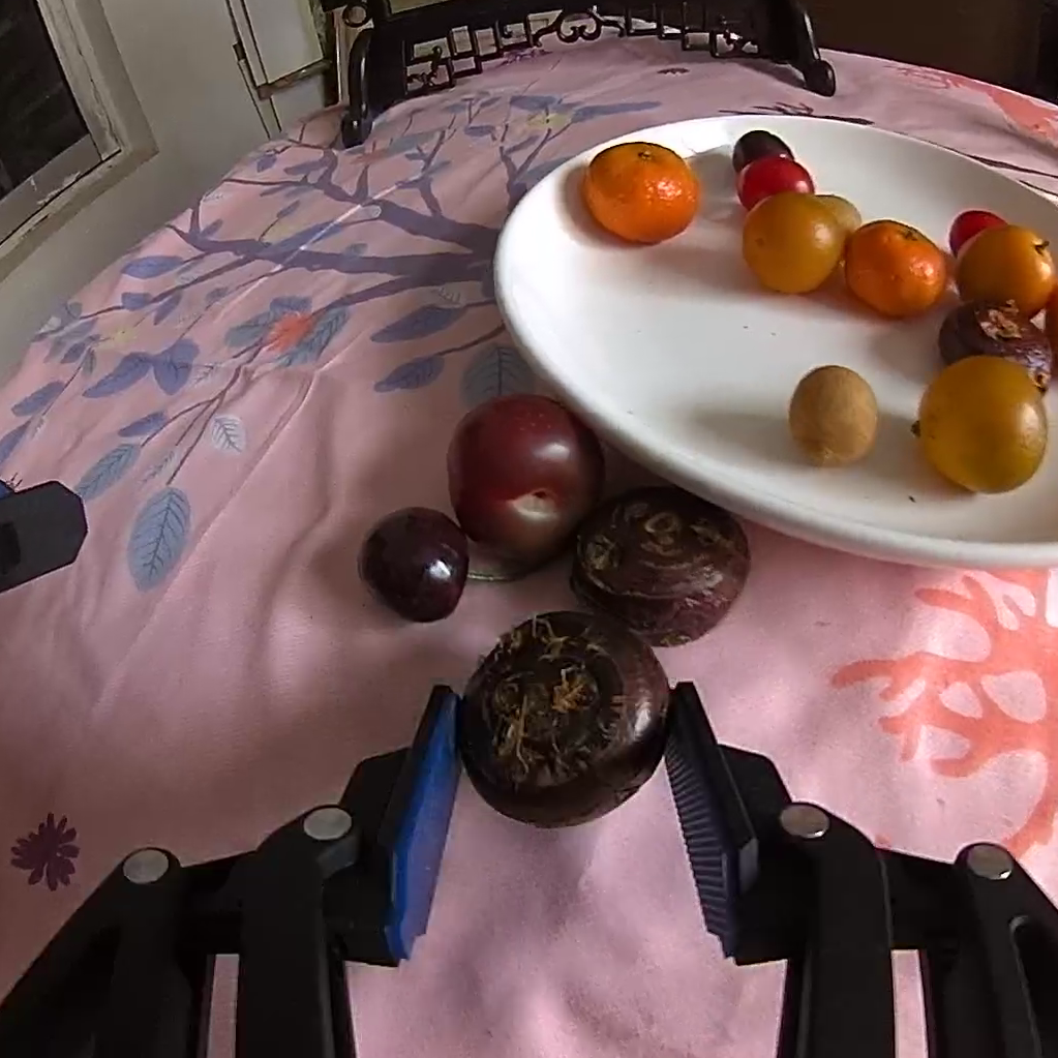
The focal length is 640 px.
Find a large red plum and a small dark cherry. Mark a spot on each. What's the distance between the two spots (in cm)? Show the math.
Large red plum: pixel (526, 478), depth ≈ 14.3 cm
Small dark cherry: pixel (415, 563), depth ≈ 14.2 cm
Difference in the image plane ≈ 3.2 cm
Depth difference = 14.3 − 14.2 = 0.1 cm
Distance = √(difference in the image plane² + depth difference²) = √(3.2² + 0.1²) = 3.2 cm
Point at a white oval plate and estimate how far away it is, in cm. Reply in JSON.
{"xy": [661, 354], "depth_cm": 19.2}
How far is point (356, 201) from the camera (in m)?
0.326
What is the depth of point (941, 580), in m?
0.142
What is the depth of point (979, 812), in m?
0.110
